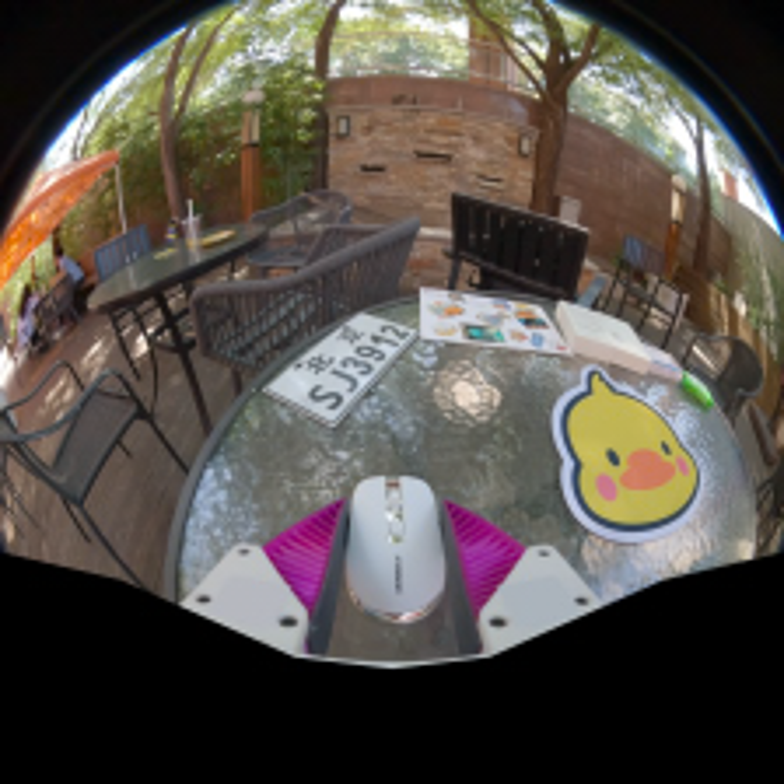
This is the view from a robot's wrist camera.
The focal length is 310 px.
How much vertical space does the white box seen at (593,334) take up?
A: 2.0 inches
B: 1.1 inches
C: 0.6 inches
B

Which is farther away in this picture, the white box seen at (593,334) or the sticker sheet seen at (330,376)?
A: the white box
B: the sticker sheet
A

